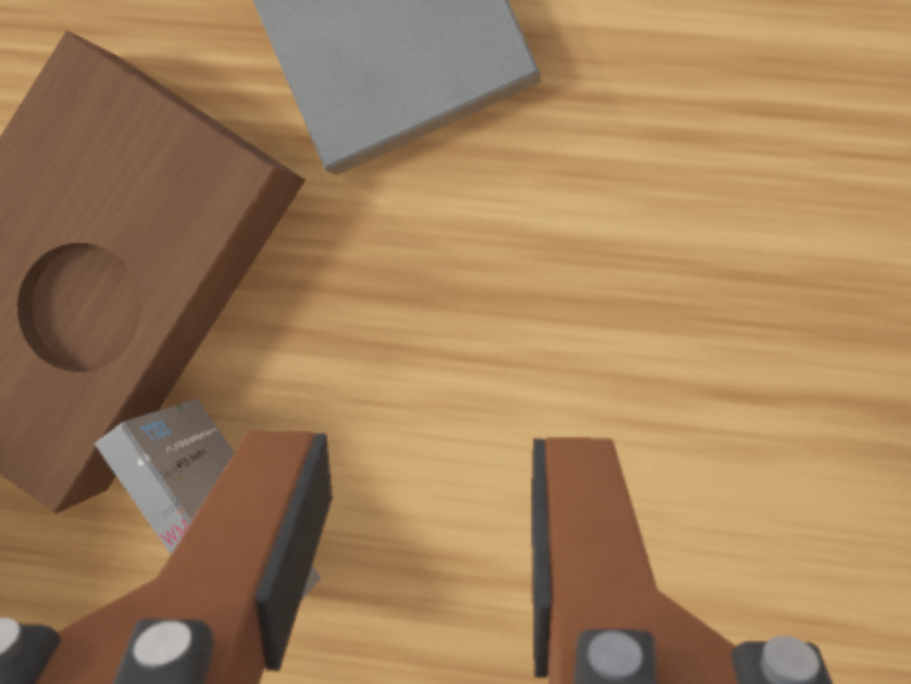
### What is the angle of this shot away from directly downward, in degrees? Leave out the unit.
9

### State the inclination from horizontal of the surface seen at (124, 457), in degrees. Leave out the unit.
0

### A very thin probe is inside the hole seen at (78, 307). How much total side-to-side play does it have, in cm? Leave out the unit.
3

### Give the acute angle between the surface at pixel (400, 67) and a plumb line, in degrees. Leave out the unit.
90

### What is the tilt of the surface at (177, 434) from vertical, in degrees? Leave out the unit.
0

